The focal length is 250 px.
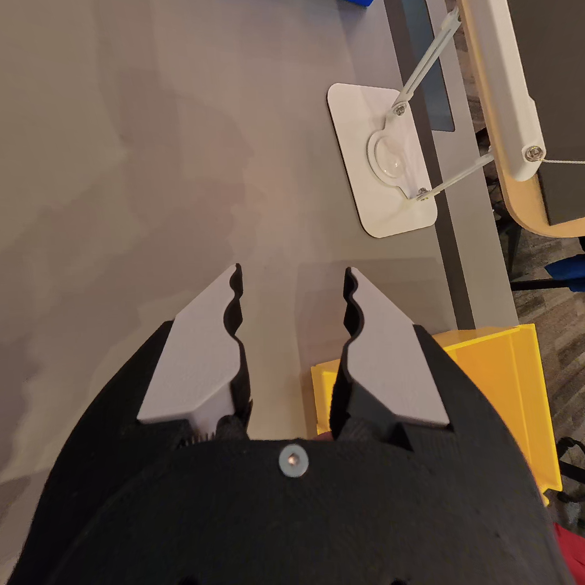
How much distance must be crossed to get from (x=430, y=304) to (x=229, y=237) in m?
0.324

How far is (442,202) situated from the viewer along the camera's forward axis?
16.91 inches

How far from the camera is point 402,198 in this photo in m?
0.384

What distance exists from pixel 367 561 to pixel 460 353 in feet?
1.463

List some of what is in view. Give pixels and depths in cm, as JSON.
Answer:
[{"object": "yellow bin", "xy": [475, 364], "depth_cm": 37.8}]

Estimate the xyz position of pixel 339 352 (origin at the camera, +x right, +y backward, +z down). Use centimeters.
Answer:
(6.1, -31.6, 7.7)

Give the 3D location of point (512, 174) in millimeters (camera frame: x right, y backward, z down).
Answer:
(196, -219, -105)

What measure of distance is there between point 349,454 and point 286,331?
239 mm

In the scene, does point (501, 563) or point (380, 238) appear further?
point (380, 238)

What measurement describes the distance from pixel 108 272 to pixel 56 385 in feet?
0.330

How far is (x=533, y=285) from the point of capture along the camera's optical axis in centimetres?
155.5

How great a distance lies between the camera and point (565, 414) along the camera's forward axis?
1939 millimetres

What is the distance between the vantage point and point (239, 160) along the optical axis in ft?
0.928

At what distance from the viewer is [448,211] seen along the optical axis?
434mm

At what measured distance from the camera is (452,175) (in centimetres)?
44.8

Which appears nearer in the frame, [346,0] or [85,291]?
[85,291]

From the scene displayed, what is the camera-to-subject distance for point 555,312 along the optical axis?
6.629 feet

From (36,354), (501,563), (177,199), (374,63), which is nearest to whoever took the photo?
(501,563)
